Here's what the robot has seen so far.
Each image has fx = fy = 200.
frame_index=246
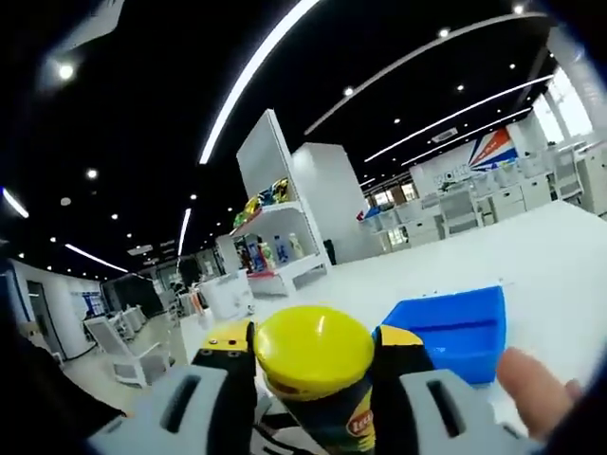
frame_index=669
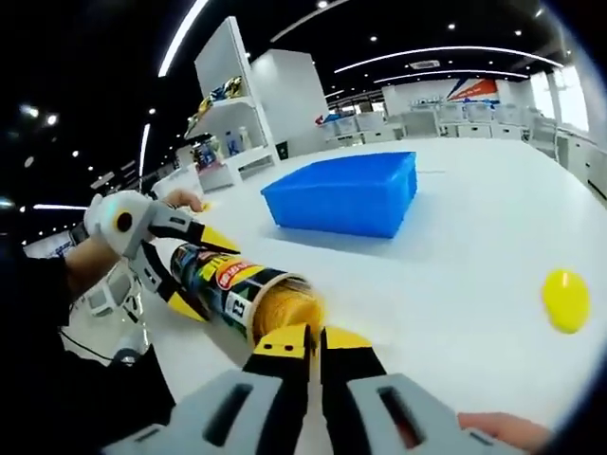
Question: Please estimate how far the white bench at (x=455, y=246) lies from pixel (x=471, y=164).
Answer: 0.36 meters

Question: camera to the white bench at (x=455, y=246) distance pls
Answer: 0.18 meters

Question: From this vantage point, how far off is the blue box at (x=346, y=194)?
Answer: 0.23 meters

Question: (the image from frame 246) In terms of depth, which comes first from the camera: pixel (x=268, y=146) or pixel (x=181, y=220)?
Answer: pixel (x=268, y=146)

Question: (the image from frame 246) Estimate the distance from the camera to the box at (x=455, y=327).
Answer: 0.28 meters

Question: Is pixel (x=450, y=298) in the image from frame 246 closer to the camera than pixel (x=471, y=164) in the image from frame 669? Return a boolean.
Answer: true

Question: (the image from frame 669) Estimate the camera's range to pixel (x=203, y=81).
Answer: 1.25 meters

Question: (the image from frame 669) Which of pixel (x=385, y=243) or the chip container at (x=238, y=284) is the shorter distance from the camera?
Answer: the chip container at (x=238, y=284)

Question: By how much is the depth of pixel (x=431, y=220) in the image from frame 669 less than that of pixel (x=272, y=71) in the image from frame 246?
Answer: 1.57 meters

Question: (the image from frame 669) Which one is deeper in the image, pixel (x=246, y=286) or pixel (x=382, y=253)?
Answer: pixel (x=382, y=253)

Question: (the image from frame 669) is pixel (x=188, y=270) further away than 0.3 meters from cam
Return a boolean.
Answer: false

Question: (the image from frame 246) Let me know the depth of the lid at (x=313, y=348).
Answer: 0.08 meters

